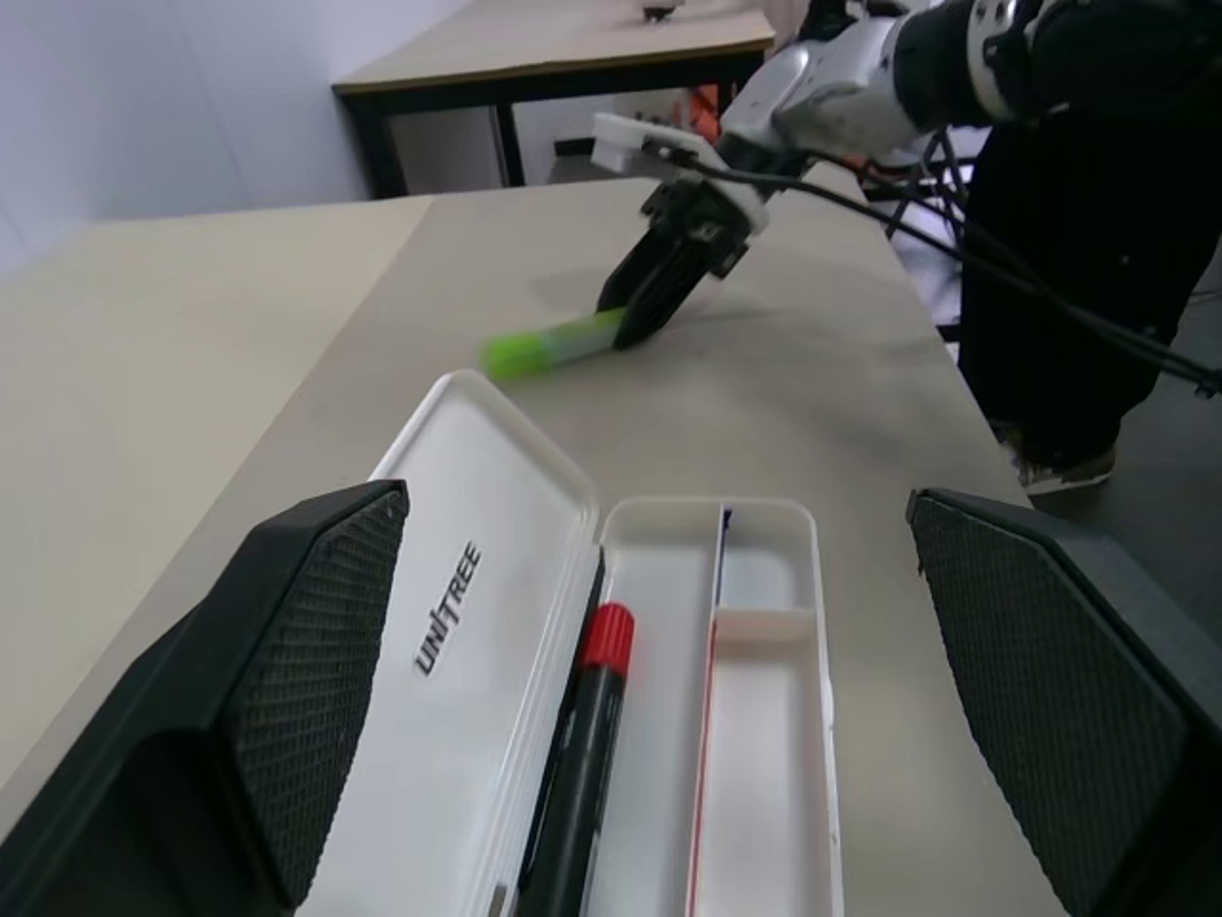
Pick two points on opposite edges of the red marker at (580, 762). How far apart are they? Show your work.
True size ≈ 1.8 cm
Edges: (554, 756), (610, 769)
Size in the image = √((610 − 554)² + (769 − 756)²) = 57 px
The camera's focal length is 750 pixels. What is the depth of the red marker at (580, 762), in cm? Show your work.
Distance = focal length × true size / size in the image = 750 × 1.8 / 57 = 23.7 cm
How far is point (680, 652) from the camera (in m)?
0.273
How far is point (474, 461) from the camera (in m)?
0.265
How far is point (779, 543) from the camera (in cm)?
30.7
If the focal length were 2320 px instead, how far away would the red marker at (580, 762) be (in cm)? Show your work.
Distance = focal length × true size / size in the image = 2320 × 1.8 / 57 = 73.3 cm
